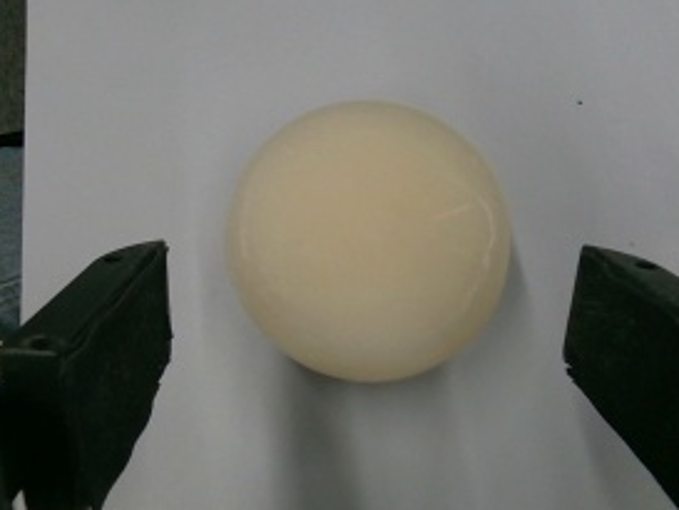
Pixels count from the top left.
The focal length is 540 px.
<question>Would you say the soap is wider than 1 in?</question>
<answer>Yes.</answer>
